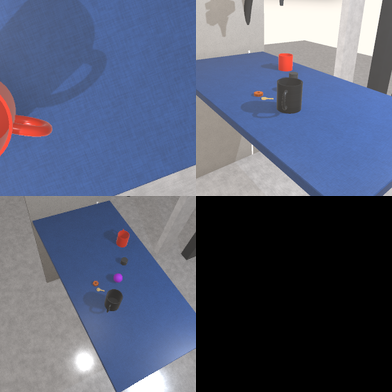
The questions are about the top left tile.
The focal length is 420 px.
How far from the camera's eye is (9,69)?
0.430m

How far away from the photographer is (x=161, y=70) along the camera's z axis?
17.90 inches

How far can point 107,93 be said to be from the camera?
0.449m

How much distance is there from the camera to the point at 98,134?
0.453 metres

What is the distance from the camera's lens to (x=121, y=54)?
1.464 ft

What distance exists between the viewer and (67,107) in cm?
44.4

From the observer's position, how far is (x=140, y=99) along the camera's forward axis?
0.455m

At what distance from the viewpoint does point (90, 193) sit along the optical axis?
1.505 feet
